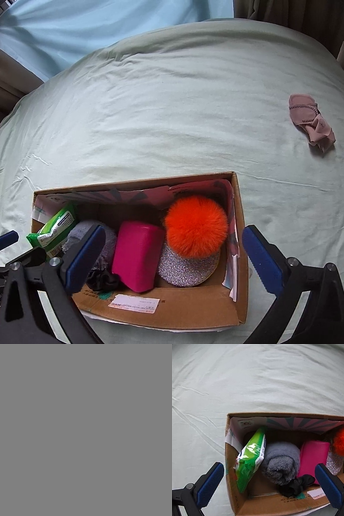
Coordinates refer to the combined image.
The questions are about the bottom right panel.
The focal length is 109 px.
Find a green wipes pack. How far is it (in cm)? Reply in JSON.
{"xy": [250, 458], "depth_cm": 15.2}
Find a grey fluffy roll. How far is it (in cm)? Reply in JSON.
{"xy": [282, 462], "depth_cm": 17.5}
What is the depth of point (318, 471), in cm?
10.1
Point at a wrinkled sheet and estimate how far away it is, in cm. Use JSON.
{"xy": [252, 378], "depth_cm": 27.2}
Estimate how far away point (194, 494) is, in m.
0.057
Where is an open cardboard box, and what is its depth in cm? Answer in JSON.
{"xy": [273, 508], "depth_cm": 15.4}
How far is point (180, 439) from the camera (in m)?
0.223
